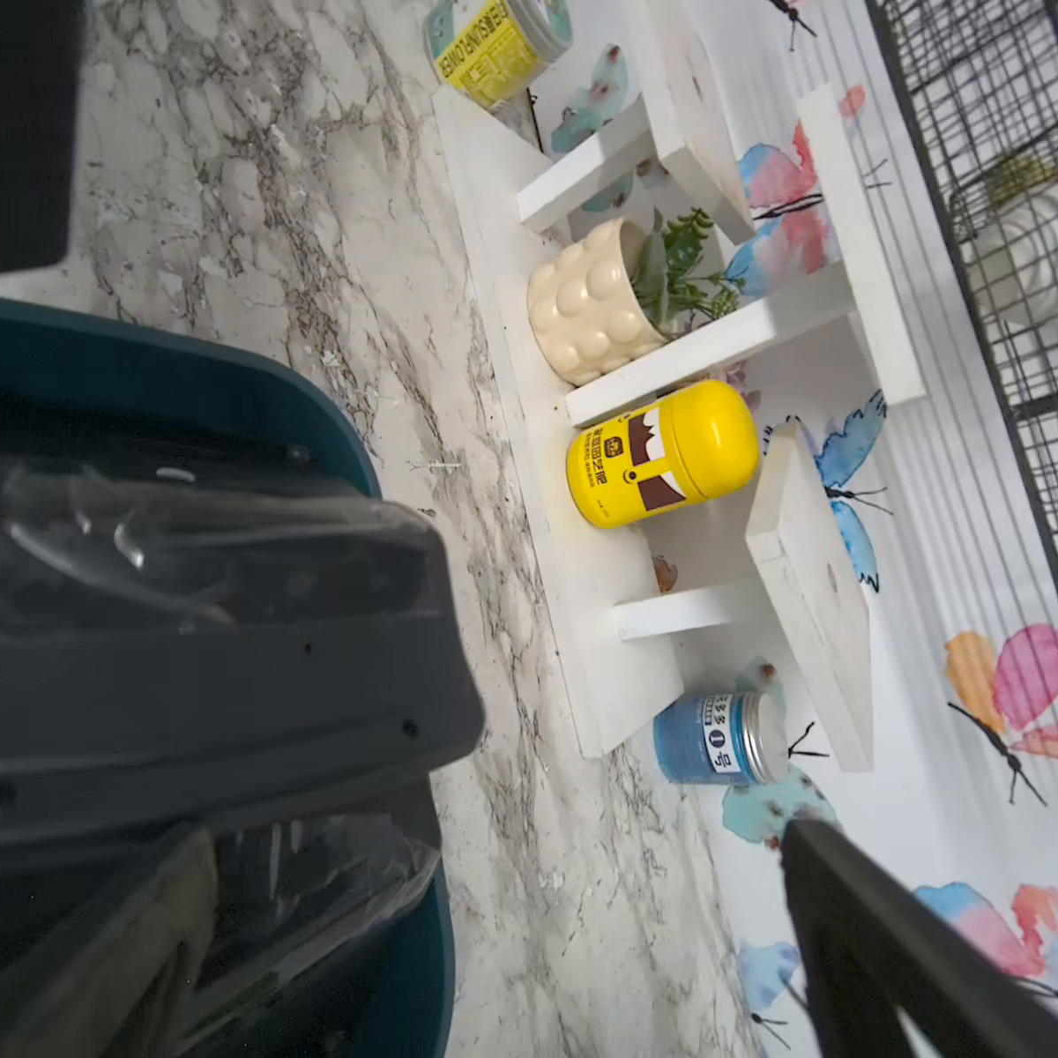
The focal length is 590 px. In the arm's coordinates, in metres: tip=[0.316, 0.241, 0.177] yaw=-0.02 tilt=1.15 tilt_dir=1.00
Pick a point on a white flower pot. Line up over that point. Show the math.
White flower pot: pixel (595, 332)
Where the gripper would land: (264, 846)
Offset right in the picture ≈ 0.219 m
Offset up in the picture ≈ 0.300 m
Picture right, in the arm's axes = (cos(yaw), sin(yaw)) = (cos(-0.02), sin(-0.02)) = (1.000, -0.020)
Picture up, in the arm's axes = (-sin(yaw), cos(yaw)) = (0.020, 1.000)
Move = offset right * picture right + offset up * picture up = 0.219 * (1.000, -0.020) + 0.300 * (0.020, 1.000) = (0.225, 0.296) m
Target = tip + move = (0.316, 0.241) + (0.225, 0.296) = (0.541, 0.537) m
Length of the move = sqrt(0.225^2 + 0.296^2) = 0.372 m
Lined up to begin with (within 0.02 m)? 0.372 >= 0.02, so no
